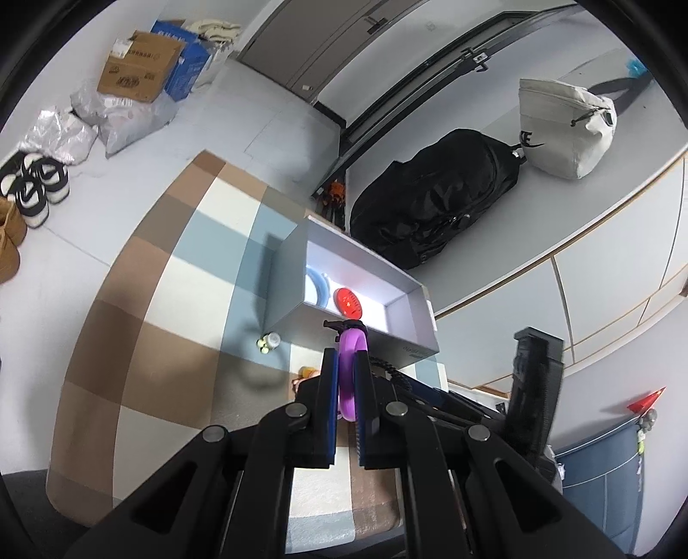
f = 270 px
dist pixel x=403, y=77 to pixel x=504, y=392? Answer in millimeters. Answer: 2566 mm.
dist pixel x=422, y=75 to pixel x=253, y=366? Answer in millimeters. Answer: 2159 mm.
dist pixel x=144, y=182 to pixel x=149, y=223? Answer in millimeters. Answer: 688 mm.
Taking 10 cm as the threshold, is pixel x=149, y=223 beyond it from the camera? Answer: Yes.
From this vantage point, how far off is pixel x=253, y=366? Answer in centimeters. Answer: 19.6 cm.
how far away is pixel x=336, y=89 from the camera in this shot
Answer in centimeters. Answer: 181.6 cm.
